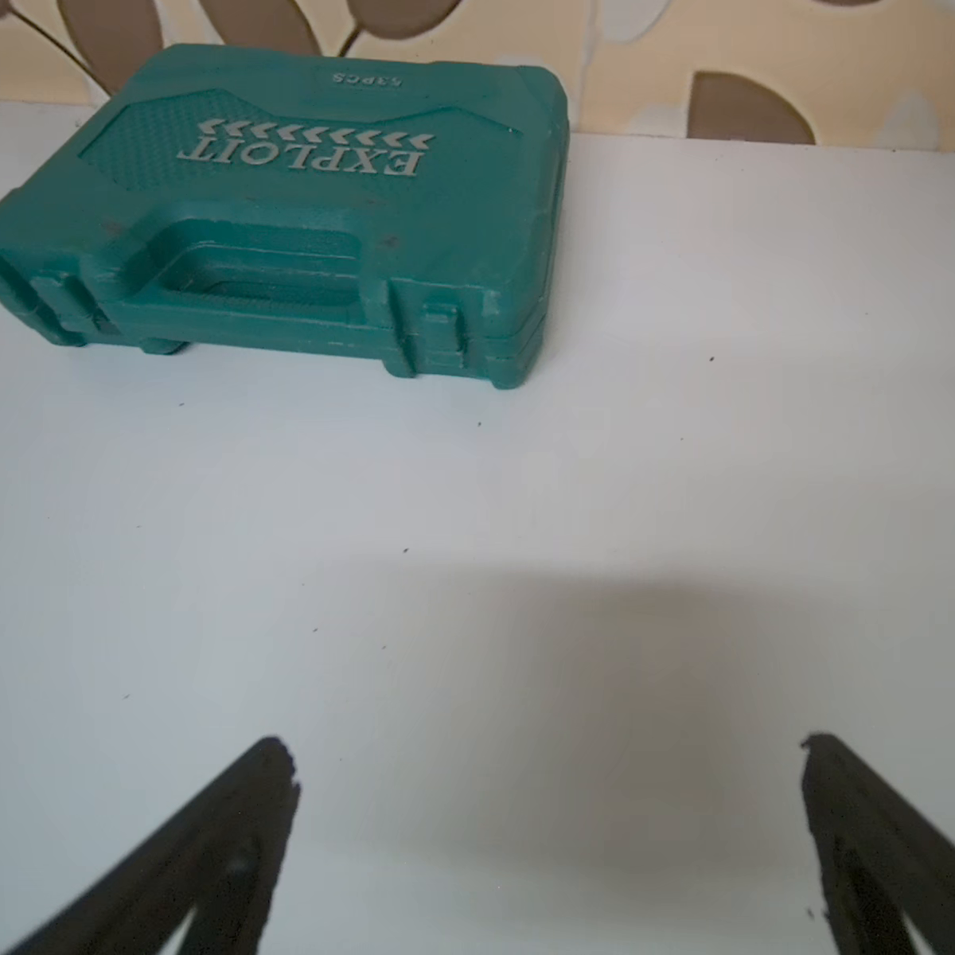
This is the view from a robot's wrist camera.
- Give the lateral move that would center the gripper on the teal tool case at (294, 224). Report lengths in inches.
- 4.3 inches left
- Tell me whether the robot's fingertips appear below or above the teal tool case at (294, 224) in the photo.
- below
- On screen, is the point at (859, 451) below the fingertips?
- no
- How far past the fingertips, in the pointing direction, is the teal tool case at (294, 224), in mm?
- 199 millimeters
